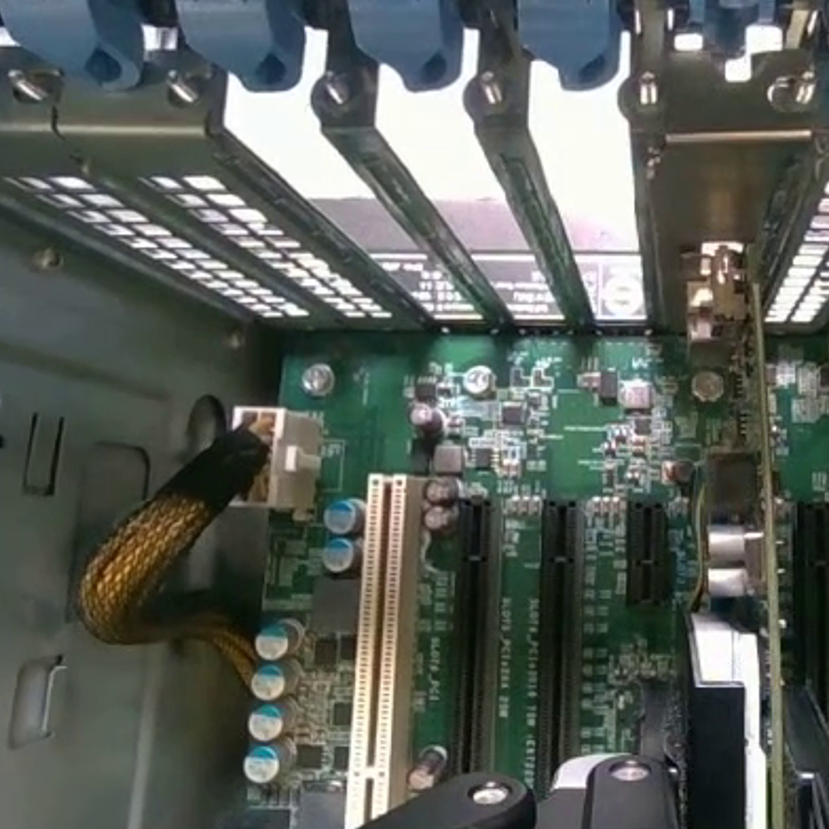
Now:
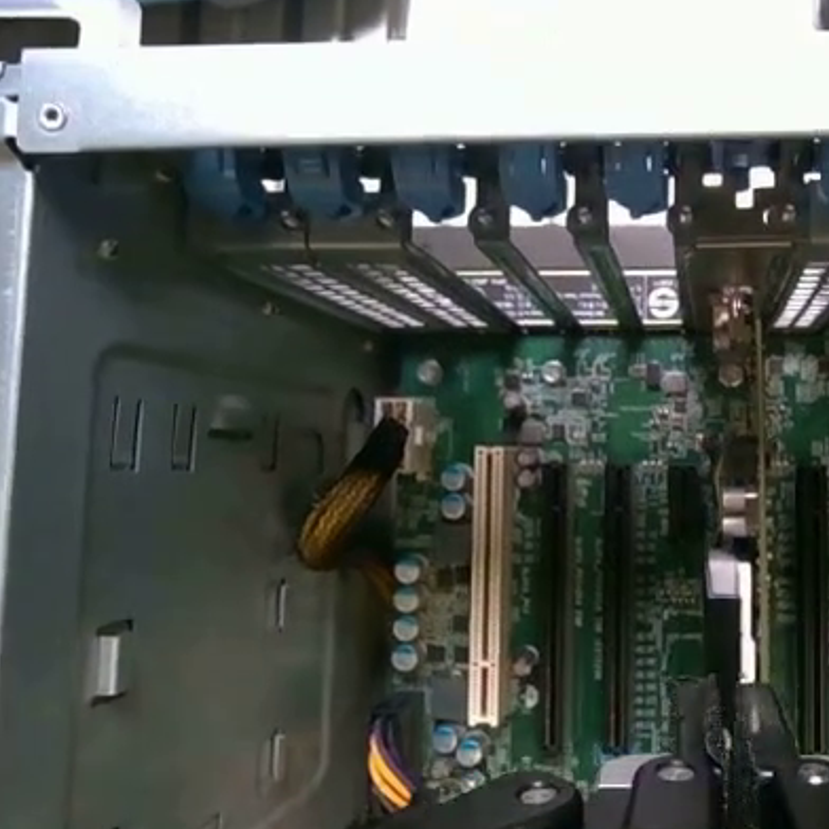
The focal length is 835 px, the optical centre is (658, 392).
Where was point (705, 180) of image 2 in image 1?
[678, 42]
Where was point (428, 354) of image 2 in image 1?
[317, 356]
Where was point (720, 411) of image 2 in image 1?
[694, 433]
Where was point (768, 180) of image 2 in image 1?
[773, 42]
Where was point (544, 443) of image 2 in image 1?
[465, 472]
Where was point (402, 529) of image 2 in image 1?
[272, 586]
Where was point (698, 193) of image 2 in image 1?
[668, 58]
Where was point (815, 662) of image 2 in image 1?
hidden
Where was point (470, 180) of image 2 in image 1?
[317, 33]
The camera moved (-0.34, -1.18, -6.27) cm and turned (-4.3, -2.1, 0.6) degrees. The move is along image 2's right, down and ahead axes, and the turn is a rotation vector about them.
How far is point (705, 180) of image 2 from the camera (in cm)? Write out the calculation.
Match in image 1: (678, 42)
Lens distortion: small
Corrected for the turn = (678, 42) rotated by (4.3, 2.1, -0.6) degrees = (706, -35)
Parallax in y = -35 − 180 = -215 px
Pixels from centre = -35 − 392 = -427 px
Depth = (focal length × move down − pixels from centre × move ahead) ÷ parallax = (835 × (-1.18) − (-427) × (-6.27)) ÷ (-215) = (-985.3 − 2677.29) ÷ (-215) = -3662.59 ÷ (-215) = 17.0 cm
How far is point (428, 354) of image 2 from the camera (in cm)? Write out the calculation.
Match in image 1: (317, 356)
Lens distortion: small
Corrected for the turn = (317, 356) rotated by (4.3, 2.1, -0.6) degrees = (350, 297)
Parallax in x = 350 − 428 = -78 px
Pixels from centre = 350 − 658 = -308 px
Depth = (focal length × move right − pixels from centre × move ahead) ÷ parallax = (835 × (-0.34) − (-308) × (-6.27)) ÷ (-78) = (-283.9 − 1931.16) ÷ (-78) = -2215.06 ÷ (-78) = 28.4 cm
